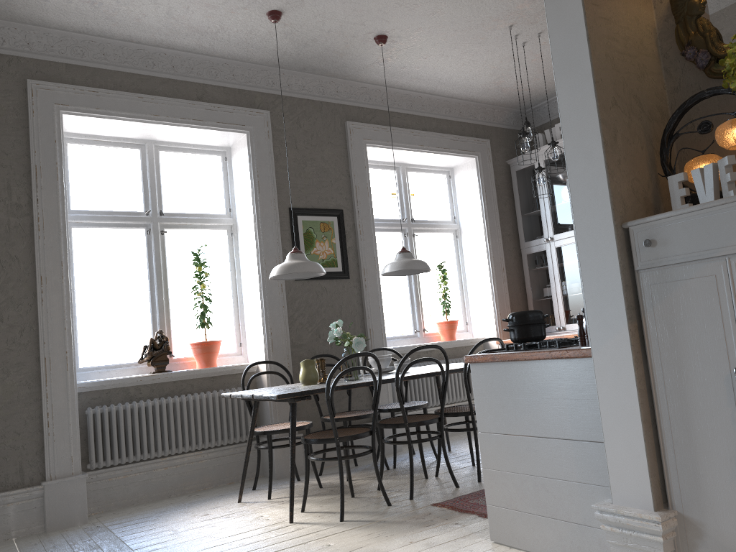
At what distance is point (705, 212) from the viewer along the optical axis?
2035 millimetres

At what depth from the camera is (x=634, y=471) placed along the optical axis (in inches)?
87.8

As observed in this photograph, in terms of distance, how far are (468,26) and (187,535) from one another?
4026 millimetres

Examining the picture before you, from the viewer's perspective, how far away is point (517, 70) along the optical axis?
5.84 m

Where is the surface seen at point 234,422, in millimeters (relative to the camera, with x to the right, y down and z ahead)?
(-1254, 1146, 4963)

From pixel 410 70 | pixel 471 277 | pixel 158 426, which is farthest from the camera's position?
pixel 471 277

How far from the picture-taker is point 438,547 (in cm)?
292

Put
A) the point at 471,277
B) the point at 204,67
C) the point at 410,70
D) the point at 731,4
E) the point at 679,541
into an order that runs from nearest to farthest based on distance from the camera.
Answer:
the point at 679,541, the point at 731,4, the point at 204,67, the point at 410,70, the point at 471,277

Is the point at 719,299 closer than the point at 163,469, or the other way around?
the point at 719,299

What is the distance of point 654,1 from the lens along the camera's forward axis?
2.62 m

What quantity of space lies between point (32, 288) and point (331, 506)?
2.41 meters

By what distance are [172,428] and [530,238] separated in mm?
3940

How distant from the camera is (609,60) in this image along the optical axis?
239 centimetres

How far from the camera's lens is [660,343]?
86.1 inches

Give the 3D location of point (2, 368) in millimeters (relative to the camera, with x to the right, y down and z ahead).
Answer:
(-2480, 583, 4018)

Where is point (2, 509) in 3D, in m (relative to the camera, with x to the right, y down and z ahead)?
(-2.41, 1.43, 3.90)

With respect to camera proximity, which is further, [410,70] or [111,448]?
[410,70]

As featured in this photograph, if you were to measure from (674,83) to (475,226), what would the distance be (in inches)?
163

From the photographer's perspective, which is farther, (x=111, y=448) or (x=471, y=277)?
(x=471, y=277)

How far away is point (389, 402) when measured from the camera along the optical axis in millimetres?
5581

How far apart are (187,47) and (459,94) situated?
2663 mm

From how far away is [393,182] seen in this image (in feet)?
36.1

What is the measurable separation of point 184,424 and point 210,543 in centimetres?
151
